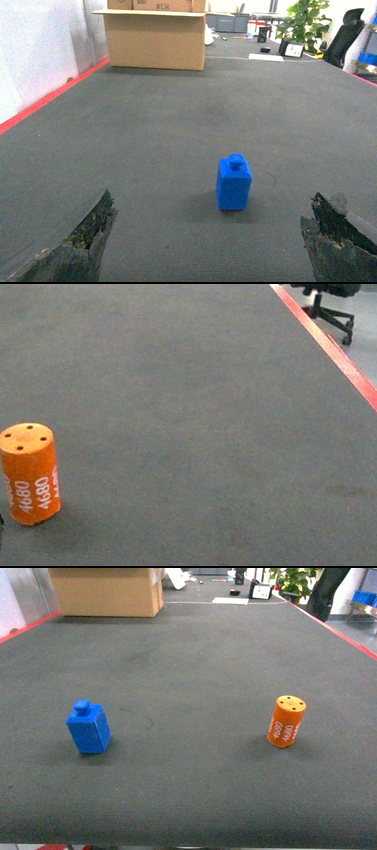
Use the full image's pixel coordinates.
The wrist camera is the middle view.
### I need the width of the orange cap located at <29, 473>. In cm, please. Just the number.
4.3

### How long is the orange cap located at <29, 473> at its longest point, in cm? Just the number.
8.7

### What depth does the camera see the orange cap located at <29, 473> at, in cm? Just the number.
37.7

